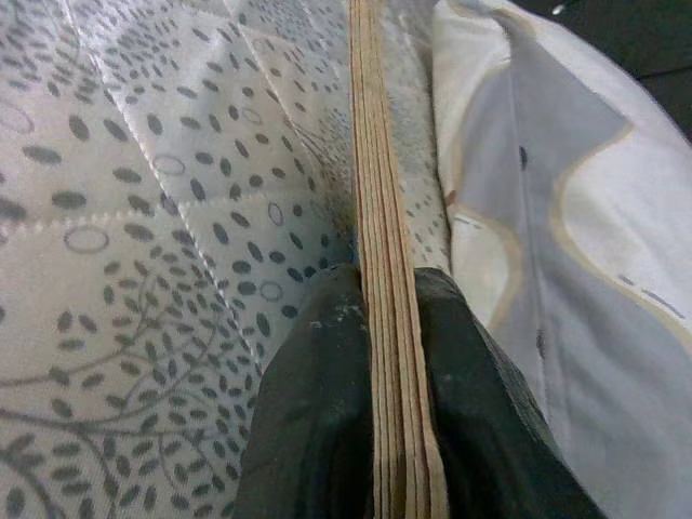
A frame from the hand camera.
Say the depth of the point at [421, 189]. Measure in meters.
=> 0.319 meters.
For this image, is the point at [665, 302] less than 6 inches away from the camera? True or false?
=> false
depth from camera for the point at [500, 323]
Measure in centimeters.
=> The depth is 25.4 centimeters.
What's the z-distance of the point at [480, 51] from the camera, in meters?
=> Roughly 0.383 meters.
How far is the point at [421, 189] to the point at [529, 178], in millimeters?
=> Just about 73 millimeters.
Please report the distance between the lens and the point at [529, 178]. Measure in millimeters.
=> Around 290 millimeters.
